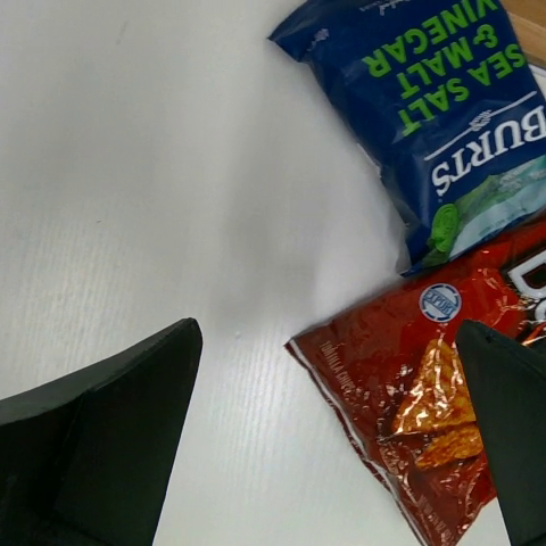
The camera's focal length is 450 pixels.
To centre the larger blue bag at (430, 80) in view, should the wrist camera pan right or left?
right
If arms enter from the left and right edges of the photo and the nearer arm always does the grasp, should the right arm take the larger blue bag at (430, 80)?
yes
